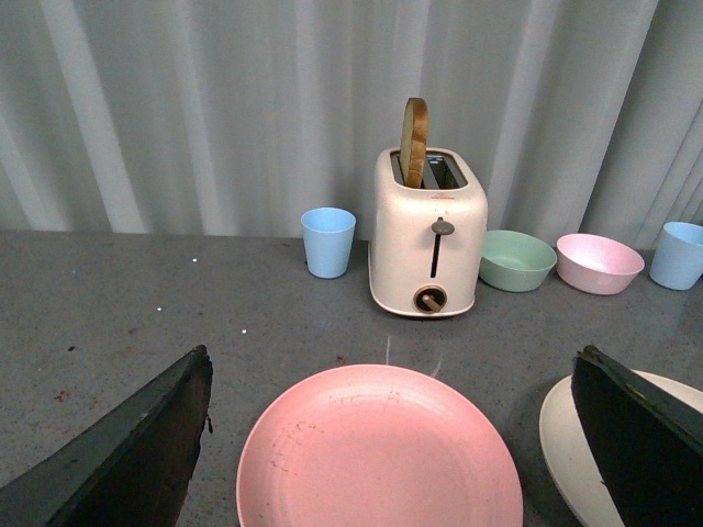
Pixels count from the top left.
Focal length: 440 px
the pink plate located at 379,455 forward distance from tips along the approach axis: 18.4cm
Image up/down needed from the gripper's centerline for the pink plate located at 379,455: down
